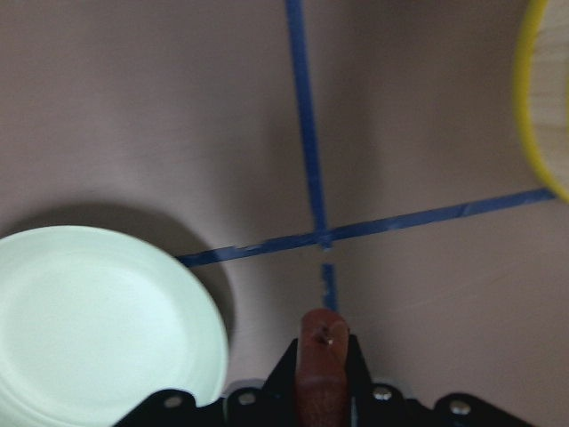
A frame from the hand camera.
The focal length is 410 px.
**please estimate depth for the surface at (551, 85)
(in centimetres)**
23.7 centimetres.

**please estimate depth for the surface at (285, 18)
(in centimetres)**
25.0 centimetres.

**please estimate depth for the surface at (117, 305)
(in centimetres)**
29.5 centimetres.

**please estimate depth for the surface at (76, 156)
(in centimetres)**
26.7 centimetres.

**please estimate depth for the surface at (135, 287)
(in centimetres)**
29.1 centimetres.

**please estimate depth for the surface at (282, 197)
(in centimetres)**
28.5 centimetres.

